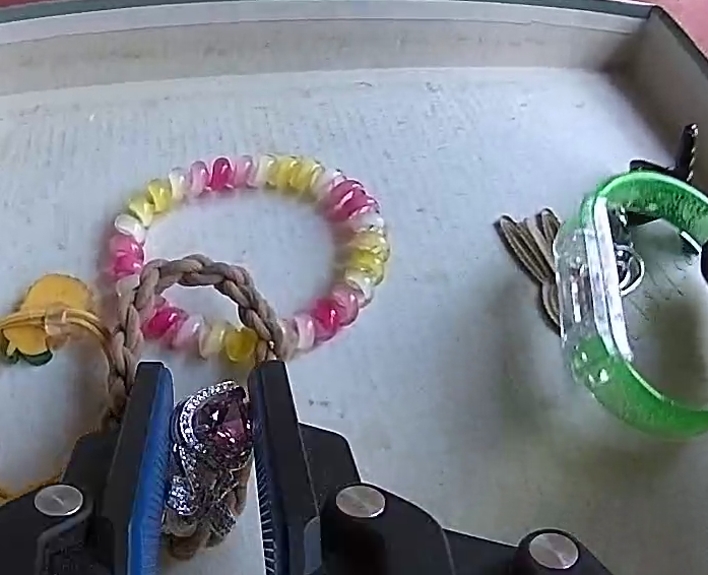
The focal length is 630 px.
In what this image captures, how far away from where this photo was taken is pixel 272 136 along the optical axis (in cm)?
18.9

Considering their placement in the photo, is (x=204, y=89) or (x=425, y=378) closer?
(x=425, y=378)

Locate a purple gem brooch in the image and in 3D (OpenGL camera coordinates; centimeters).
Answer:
(212, 425), at (-2.6, -2.7, -11.7)

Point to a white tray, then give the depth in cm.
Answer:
(4, 257), 15.0 cm

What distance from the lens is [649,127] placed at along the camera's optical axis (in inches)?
8.95

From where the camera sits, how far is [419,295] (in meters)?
0.166

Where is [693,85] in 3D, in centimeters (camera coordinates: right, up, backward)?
(13.9, 7.3, -21.5)

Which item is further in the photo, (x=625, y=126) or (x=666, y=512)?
(x=625, y=126)

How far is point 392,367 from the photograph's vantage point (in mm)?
153

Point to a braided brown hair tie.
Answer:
(184, 272)

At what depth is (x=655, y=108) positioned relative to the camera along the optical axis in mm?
236

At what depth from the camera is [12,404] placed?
5.10 inches

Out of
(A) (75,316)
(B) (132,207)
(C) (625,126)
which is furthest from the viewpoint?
(C) (625,126)

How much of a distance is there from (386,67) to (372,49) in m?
0.010

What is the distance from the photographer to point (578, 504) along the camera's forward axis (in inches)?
5.59

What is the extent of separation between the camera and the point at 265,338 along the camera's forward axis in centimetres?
13.9

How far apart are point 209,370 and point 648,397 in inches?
4.09

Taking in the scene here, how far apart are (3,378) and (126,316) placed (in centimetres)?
3.5

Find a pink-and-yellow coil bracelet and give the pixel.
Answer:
(253, 252)

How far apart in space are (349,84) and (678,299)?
131mm

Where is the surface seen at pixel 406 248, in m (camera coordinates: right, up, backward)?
(0.015, 0.011, -0.173)
